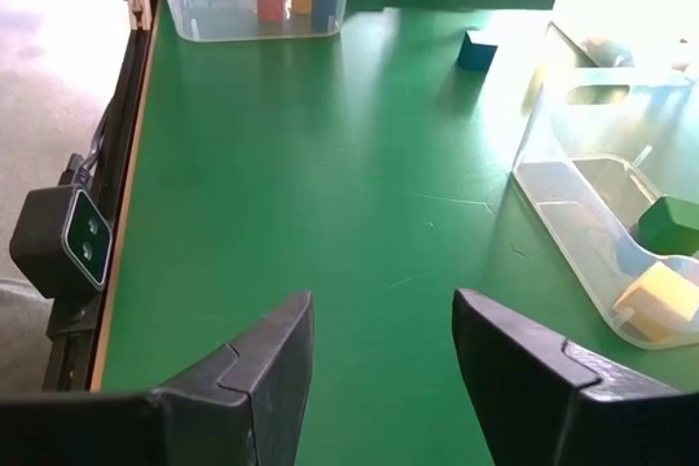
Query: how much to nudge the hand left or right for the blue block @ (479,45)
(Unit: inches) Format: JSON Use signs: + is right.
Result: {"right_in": 4.9}
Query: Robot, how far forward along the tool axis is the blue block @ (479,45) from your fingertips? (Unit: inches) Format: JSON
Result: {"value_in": 15.2}
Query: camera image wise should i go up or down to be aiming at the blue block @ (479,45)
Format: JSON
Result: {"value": "up"}
